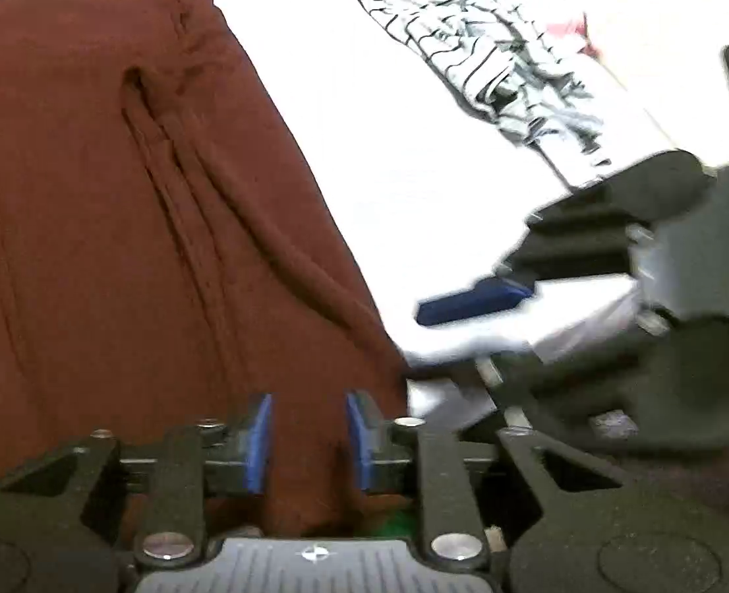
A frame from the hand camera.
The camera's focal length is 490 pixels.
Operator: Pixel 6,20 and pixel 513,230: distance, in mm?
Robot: I get 418 mm.
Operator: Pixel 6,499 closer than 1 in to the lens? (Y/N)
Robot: N.
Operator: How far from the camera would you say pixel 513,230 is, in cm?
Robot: Pixel 513,230 sits about 37.5 cm away.
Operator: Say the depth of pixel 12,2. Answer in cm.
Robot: Somewhere near 25.2 cm.
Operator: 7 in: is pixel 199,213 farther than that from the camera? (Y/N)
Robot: Y.
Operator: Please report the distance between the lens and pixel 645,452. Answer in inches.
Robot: Estimated at 3.4 in.
